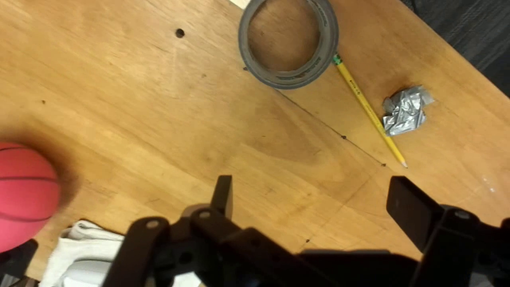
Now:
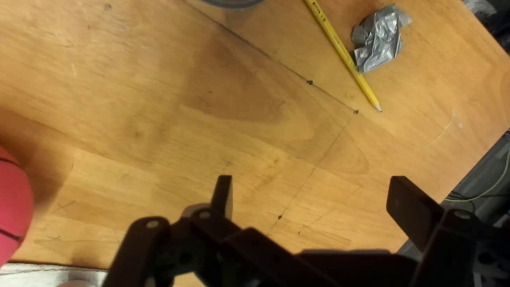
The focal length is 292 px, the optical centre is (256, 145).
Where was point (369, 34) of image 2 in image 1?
[396, 107]
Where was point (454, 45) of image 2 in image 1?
[484, 120]
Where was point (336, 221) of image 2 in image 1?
hidden
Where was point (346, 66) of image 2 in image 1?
[377, 128]
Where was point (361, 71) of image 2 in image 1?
[388, 133]
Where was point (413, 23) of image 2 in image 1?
[440, 100]
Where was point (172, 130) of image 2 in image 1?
[232, 160]
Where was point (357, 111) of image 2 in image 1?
[384, 165]
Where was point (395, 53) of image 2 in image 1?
[417, 124]
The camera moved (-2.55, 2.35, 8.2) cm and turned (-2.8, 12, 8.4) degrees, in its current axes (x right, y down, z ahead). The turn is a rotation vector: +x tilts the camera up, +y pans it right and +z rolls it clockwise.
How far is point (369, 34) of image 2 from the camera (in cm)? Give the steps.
Same point in image 1: (396, 107)
Lens distortion: small
Without the rotation = (396, 107) rotated by (2.8, -12, -8.4) degrees = (320, 81)
Parallax in x = 320 - 369 = -49 px
Pixels from centre = 320 - 256 = 64 px
Depth = (focal length · move right - pixels from centre · move ahead) / parallax = (292 · (-2.55) - 64 · 8.2) / (-49) = (-744.6 - 524.8) / (-49) = -1269.4 / (-49) = 25.9 cm
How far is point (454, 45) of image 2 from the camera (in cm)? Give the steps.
Same point in image 1: (484, 120)
Lens distortion: small
Without the rotation = (484, 120) rotated by (2.8, -12, -8.4) degrees = (394, 84)
Parallax in x = 394 - 454 = -60 px
Pixels from centre = 394 - 256 = 138 px
Depth = (focal length · move right - pixels from centre · move ahead) / parallax = (292 · (-2.55) - 138 · 8.2) / (-60) = (-744.6 - 1131.6) / (-60) = -1876.2 / (-60) = 31.3 cm
